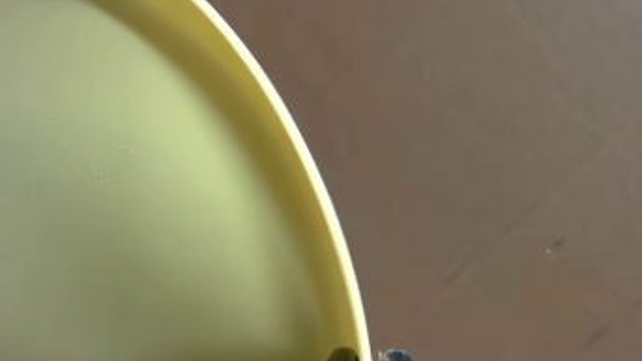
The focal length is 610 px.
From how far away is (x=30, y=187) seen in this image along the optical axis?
0.399 ft

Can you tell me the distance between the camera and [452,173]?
53.1 cm

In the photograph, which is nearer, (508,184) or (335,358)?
(335,358)

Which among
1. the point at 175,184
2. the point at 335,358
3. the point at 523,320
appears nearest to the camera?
the point at 335,358

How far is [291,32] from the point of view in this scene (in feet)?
1.774

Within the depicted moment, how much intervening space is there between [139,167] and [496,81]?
428 millimetres

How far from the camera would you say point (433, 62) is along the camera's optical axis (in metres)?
0.506

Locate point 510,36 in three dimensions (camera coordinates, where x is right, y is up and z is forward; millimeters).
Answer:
(154, 117, 478)

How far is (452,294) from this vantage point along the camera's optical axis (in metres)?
0.569

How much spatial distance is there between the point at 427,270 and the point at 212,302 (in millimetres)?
478

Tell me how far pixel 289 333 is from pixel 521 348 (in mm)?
510

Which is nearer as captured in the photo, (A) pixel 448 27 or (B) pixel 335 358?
(B) pixel 335 358

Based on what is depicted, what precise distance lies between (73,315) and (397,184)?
445 millimetres

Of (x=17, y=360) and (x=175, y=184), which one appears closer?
(x=175, y=184)

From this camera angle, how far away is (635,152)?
18.51 inches

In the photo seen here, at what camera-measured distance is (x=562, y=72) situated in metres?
0.473

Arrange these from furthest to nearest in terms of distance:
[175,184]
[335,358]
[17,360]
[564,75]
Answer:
[564,75] > [17,360] > [175,184] > [335,358]

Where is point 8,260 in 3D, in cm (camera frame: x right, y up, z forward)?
(-6.3, -1.6, 12.8)

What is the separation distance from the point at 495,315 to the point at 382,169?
17.2cm

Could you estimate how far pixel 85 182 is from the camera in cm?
11.7

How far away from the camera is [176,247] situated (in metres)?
0.113

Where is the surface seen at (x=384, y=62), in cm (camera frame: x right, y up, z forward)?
(5.6, 10.2, 52.0)

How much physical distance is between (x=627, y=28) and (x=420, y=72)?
0.548 ft
